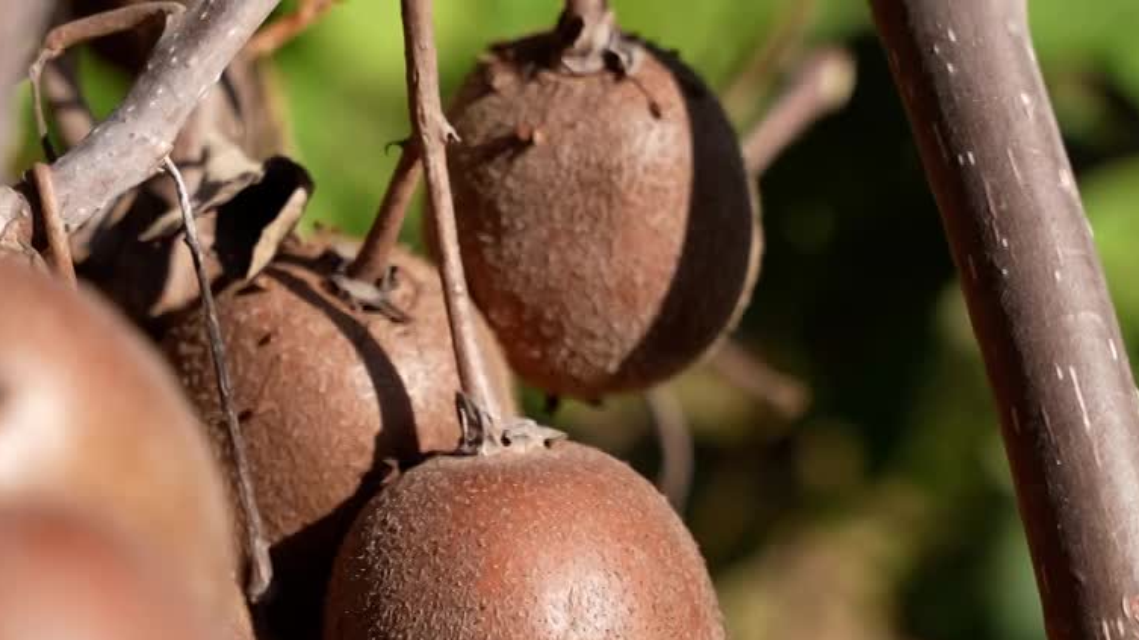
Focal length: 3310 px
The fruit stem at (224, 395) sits 15.3 in from the camera.
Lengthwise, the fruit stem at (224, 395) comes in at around 2.1 in.
